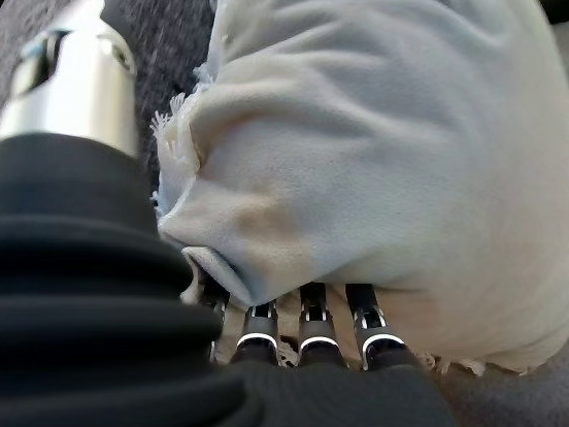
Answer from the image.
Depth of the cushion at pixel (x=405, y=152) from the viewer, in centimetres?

14.2 centimetres, roughly.

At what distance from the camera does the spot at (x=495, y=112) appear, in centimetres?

Estimated at 15.7 centimetres.

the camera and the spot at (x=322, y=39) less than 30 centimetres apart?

Yes.

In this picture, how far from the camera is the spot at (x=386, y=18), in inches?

Somewhere near 5.8 inches.

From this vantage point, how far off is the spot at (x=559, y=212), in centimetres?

That's 18.1 centimetres.

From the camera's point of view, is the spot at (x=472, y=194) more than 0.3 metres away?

No.

